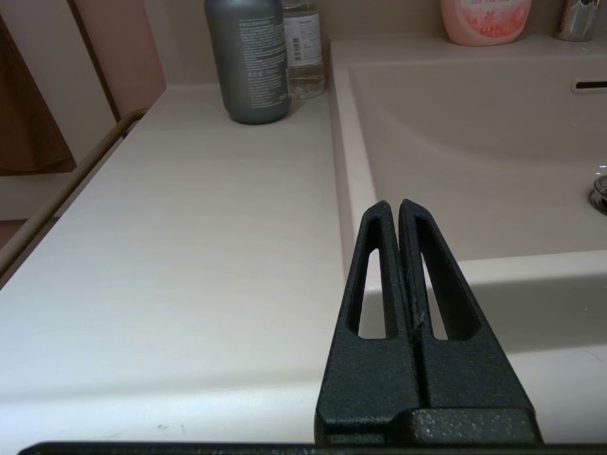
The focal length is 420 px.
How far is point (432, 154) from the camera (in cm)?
48.7
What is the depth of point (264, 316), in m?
0.254
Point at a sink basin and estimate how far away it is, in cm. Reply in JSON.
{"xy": [477, 134], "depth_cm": 49.2}
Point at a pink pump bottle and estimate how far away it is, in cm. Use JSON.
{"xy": [485, 23], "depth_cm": 48.4}
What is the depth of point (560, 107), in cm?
48.9
